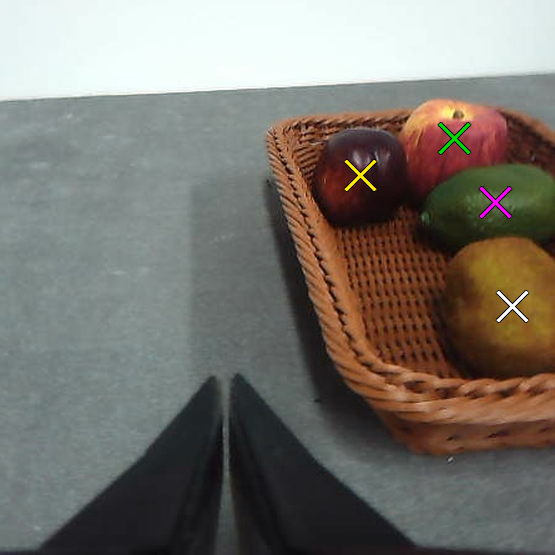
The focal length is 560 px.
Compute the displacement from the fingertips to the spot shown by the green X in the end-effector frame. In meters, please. 0.145 m right, then 0.015 m up, then 0.262 m forward
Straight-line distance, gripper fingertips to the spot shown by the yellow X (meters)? ~0.264 m
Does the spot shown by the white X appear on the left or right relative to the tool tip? right
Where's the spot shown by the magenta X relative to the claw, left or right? right
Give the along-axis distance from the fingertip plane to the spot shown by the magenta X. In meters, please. ~0.211 m
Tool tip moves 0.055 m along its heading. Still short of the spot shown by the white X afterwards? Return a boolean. true
